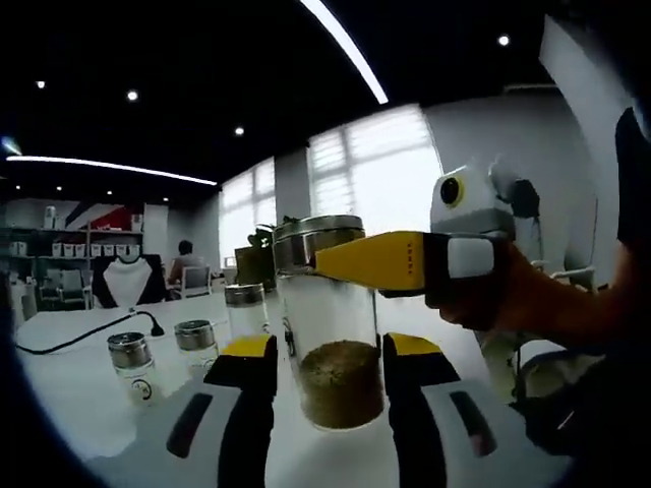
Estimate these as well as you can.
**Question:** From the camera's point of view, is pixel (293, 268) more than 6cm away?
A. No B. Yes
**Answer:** B.

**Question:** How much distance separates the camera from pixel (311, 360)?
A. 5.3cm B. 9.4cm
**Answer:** B.

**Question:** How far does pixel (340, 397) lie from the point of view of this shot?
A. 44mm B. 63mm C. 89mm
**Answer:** C.

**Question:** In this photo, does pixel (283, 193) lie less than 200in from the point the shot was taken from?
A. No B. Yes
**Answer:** B.

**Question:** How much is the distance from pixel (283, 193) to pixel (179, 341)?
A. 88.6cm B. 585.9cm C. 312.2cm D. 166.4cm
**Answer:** C.

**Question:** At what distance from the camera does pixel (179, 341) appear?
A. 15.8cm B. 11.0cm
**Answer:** A.

